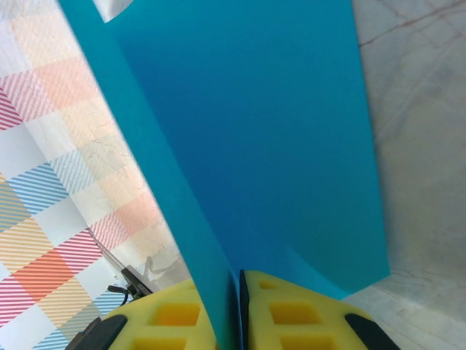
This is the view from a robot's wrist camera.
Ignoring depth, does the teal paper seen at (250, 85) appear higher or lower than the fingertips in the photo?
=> The teal paper seen at (250, 85) is higher in the photo.
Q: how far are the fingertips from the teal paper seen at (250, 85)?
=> Estimated at 0.062 m.
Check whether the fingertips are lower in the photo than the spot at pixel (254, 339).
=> No.
